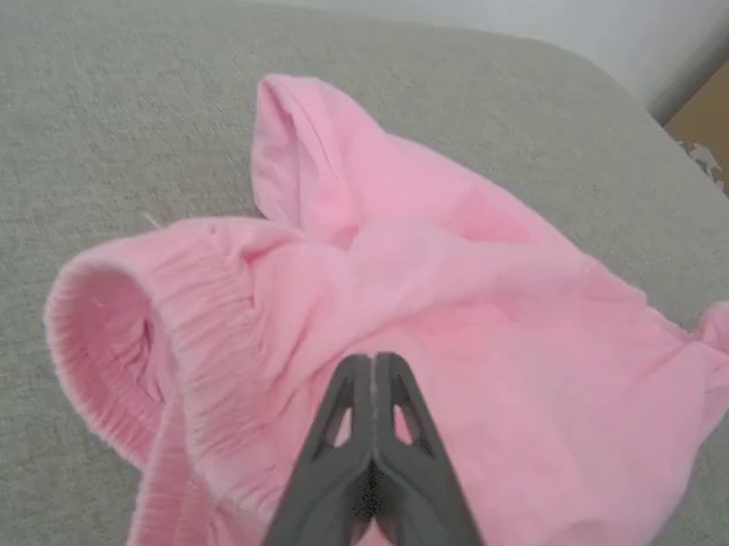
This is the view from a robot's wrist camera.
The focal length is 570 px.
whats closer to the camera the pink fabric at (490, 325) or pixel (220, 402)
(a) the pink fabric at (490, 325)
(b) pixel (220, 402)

b

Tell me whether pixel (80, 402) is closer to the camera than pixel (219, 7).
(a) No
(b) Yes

b

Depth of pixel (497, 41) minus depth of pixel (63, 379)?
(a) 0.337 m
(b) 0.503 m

a

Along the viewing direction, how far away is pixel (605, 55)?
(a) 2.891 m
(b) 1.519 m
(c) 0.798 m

c

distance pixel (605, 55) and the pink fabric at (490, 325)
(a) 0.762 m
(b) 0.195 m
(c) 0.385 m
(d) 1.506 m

a

